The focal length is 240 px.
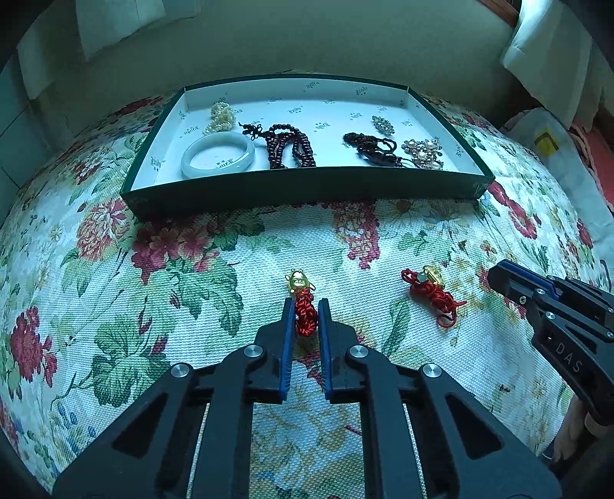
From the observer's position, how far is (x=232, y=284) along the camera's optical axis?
139 millimetres

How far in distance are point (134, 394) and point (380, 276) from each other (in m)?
0.18

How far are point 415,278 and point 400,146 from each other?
0.17 metres

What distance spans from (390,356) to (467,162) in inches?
8.80

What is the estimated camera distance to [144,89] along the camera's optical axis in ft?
1.11

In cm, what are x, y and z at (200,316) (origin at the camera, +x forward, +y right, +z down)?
(12.6, -6.3, 4.0)

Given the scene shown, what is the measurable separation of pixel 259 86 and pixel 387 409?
0.34 m

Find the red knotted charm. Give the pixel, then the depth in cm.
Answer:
(304,312), 11.3 cm

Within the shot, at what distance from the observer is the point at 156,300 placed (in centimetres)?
12.7

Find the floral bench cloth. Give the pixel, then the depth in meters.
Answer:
(161, 306), 0.126 meters

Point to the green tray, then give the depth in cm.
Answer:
(307, 188), 16.2 cm

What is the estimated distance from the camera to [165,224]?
0.517 ft

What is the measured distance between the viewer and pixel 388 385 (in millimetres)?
57

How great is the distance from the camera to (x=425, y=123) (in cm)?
26.4

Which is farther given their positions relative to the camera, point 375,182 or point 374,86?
point 374,86

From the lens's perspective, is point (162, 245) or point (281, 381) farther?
point (162, 245)

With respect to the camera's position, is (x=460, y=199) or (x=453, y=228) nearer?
(x=453, y=228)

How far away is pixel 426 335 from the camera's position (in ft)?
0.42

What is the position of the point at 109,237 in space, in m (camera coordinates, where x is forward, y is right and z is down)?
(0.147, -0.166, -0.009)

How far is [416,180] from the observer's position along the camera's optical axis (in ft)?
0.55
